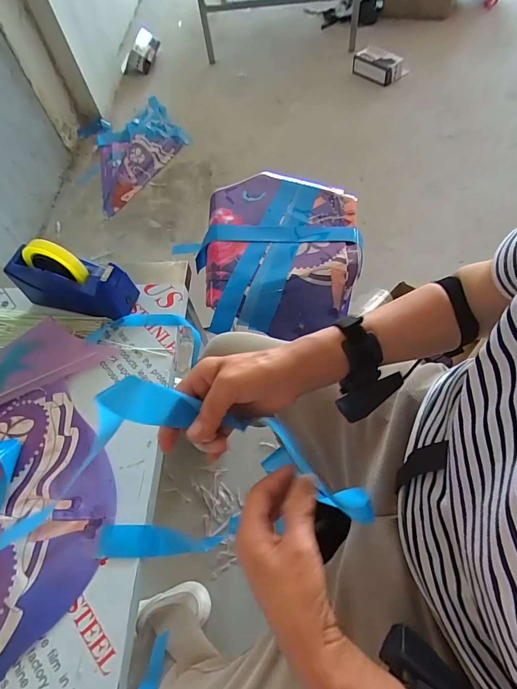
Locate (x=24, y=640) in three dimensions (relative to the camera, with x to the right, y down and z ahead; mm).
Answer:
(-288, 365, 470)

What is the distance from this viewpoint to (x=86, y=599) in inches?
19.17

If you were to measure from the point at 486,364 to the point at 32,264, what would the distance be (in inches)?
26.66

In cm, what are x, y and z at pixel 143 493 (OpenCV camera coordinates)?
(-16.6, 21.5, 55.5)

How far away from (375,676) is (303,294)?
0.582m

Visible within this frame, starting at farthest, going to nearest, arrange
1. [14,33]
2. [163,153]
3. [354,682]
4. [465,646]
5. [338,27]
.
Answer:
1. [338,27]
2. [163,153]
3. [14,33]
4. [465,646]
5. [354,682]

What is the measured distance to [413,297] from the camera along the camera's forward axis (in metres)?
0.396

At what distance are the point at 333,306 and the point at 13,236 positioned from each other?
3.916 ft

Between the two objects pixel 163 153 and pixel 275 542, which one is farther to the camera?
pixel 163 153

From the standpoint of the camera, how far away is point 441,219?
54.44 inches

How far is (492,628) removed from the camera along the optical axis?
0.836ft

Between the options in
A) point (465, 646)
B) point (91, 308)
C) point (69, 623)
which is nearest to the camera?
point (465, 646)

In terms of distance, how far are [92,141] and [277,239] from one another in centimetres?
144.3

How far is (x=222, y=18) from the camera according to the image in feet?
6.873

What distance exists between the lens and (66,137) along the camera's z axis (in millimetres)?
1693

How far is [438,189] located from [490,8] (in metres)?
1.202

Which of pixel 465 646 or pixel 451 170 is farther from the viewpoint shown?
pixel 451 170

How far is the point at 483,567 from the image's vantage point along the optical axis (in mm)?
261

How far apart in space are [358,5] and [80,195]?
1.802m

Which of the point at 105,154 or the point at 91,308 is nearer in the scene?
the point at 91,308

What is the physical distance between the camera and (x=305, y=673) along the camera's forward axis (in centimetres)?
25.9

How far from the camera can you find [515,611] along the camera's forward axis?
233 millimetres

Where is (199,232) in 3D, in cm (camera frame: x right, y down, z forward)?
(-22.4, -42.5, 145.5)
